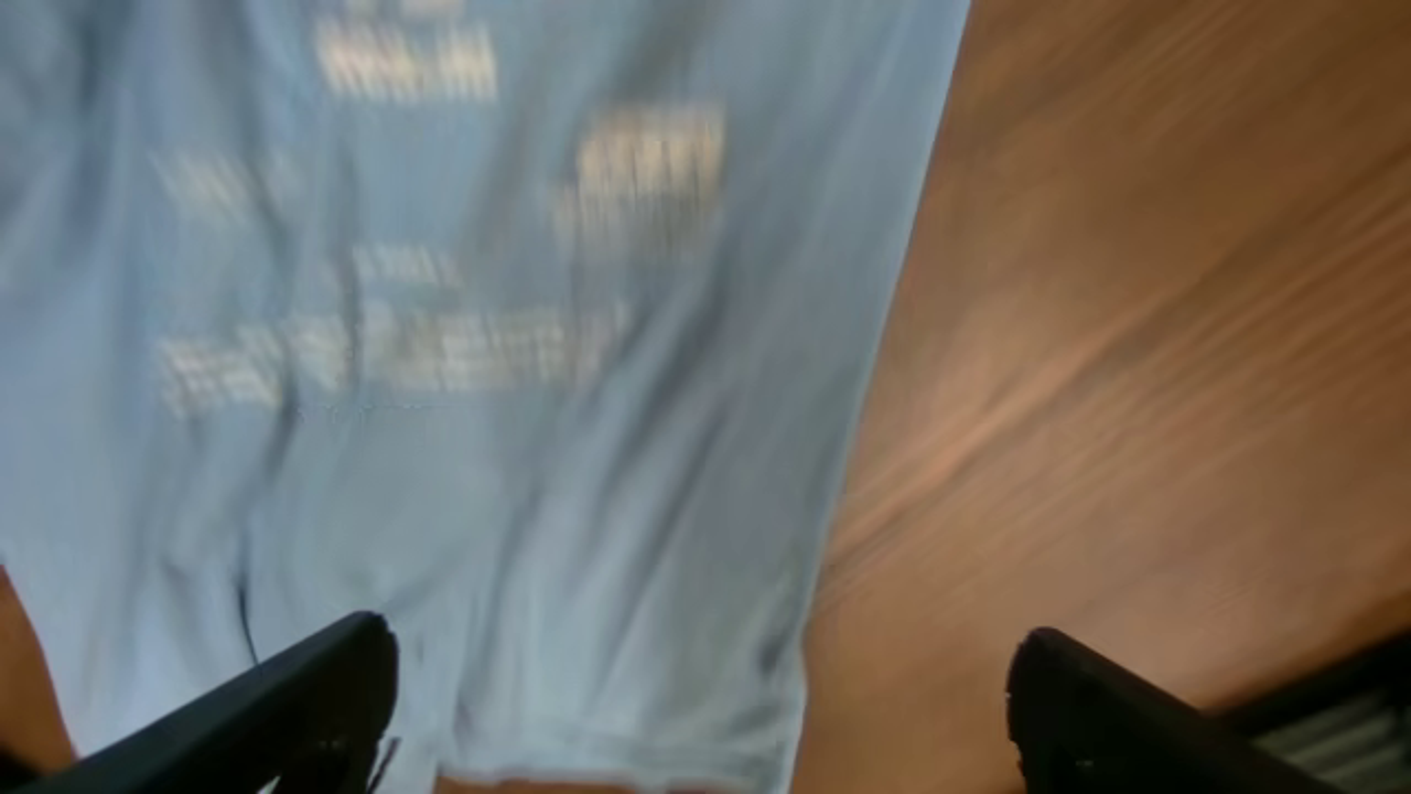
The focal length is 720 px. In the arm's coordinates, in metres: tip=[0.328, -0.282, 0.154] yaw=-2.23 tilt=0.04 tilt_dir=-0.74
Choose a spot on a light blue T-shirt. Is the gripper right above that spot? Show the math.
Light blue T-shirt: at (453, 252)
Where the gripper would land: (704, 310)
Error right in the image ≈ -0.081 m
Error up in the image ≈ 0.020 m
Image right, in the arm's axes = (cos(yaw), sin(yaw)) = (cos(-2.23), sin(-2.23)) = (-0.612, -0.790)
Image up, in the arm's axes = (-sin(yaw), cos(yaw)) = (0.790, -0.612)
Move = error right · image right + error up · image up = -0.081 · (-0.612, -0.790) + 0.020 · (0.790, -0.612) = (0.065, 0.052) m
Goal = tip + move = (0.328, -0.282) + (0.065, 0.052) = (0.393, -0.230) m
Distance to move = √(0.065² + 0.052²) = 0.083 m
Lined up (within 0.02 m)? 0.083 ≥ 0.02, so no
